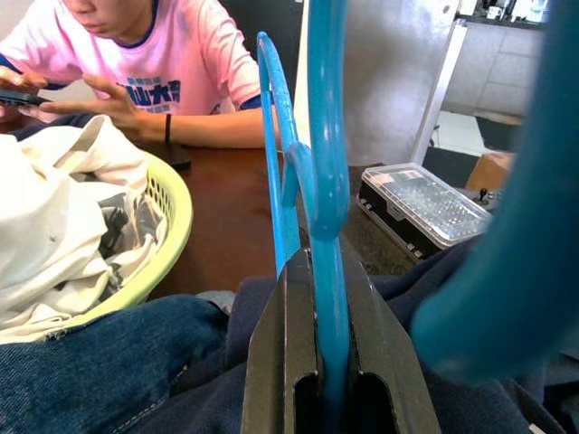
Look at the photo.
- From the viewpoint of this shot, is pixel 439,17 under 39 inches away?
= No.
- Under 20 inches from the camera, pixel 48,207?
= Yes.
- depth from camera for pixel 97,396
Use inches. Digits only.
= 6.3
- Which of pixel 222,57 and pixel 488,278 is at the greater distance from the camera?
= pixel 222,57
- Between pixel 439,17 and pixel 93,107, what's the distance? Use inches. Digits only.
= 46.6
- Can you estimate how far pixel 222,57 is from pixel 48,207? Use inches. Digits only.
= 20.7
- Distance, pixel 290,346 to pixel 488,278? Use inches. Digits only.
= 1.4
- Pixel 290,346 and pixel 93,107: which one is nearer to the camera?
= pixel 290,346
